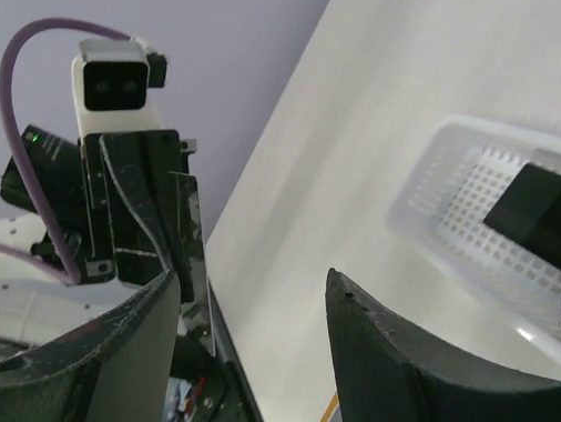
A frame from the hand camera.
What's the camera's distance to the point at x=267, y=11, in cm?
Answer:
Close to 82 centimeters.
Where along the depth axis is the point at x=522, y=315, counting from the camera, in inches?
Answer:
That's 10 inches.
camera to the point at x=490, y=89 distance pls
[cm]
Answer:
That's 38 centimeters.
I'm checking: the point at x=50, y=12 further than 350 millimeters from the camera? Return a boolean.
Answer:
true
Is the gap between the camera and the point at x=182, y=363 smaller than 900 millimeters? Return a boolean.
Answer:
true
